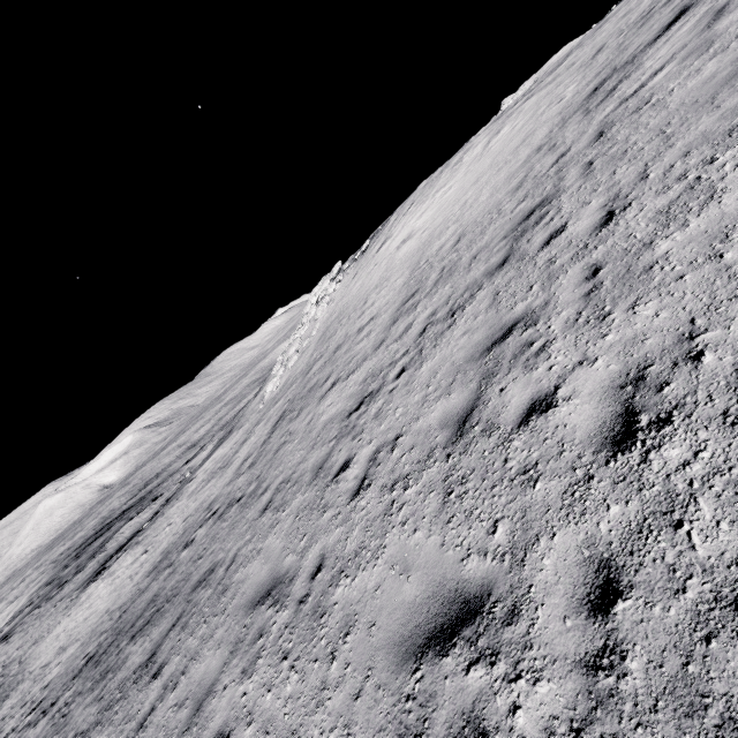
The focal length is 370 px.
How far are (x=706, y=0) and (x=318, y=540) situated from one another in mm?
15508

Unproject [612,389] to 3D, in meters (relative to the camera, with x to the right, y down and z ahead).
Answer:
(2.40, 0.20, 3.62)

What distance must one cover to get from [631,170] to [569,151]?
3.63 metres

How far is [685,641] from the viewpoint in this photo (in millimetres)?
2115

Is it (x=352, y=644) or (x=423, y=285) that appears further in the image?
(x=423, y=285)

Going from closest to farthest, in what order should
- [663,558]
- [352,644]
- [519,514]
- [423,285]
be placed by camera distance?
[663,558], [519,514], [352,644], [423,285]

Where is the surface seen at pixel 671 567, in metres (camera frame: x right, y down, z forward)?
(1.95, 1.28, 2.38)

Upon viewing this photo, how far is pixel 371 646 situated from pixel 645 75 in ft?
42.2

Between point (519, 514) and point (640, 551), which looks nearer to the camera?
point (640, 551)

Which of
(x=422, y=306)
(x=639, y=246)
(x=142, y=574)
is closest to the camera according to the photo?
(x=639, y=246)

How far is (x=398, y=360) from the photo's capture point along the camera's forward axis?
347 inches

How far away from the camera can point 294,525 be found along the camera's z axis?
23.8 ft

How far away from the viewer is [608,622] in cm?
245

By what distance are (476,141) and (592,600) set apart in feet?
63.9

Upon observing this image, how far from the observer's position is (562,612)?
2688 millimetres

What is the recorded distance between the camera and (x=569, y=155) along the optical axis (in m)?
9.08

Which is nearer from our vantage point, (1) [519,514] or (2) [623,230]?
(1) [519,514]

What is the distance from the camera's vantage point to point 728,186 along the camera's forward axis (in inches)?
168

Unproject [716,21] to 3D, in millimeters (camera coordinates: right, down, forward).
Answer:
(7306, -7306, 7754)

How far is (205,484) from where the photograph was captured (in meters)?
18.9

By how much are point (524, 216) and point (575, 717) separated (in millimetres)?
8869

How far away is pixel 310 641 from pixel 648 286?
5843mm

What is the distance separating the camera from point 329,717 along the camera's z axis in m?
3.64
